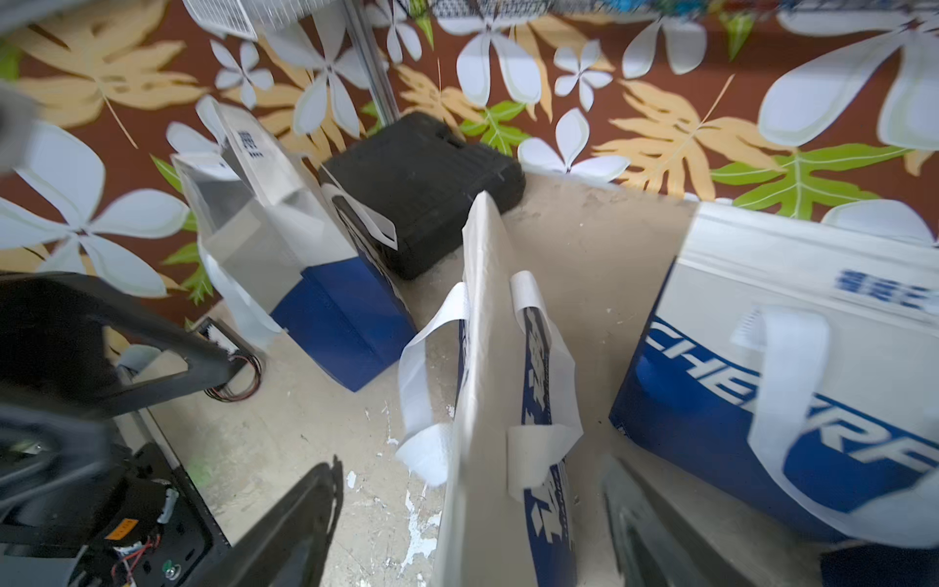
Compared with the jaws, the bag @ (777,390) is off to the right.
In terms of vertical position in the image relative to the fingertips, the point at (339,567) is further down.
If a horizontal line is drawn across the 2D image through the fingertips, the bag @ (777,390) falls above it.
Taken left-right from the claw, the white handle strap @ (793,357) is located 17.2 centimeters to the right.
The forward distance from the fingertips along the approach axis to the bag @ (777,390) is 8.1 centimeters.
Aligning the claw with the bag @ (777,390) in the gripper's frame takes 17.3 centimeters to the right and 4.0 centimeters down.
